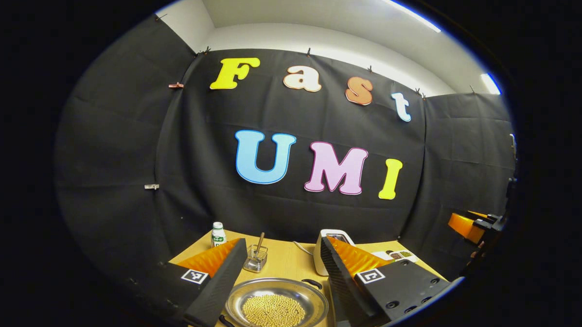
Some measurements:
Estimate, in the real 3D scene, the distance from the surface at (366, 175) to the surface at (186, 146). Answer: about 1102 mm
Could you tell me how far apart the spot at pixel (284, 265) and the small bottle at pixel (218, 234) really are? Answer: about 317 mm
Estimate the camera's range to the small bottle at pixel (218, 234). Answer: about 479 mm
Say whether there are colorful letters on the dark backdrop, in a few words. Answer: Yes, there are colorful letters.
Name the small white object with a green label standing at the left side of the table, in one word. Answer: Bottle
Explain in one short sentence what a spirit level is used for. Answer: A spirit level is used to check whether a surface is perfectly horizontal or vertical.
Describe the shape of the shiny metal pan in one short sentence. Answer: The metal pan is round.
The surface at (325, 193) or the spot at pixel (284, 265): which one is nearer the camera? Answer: the spot at pixel (284, 265)
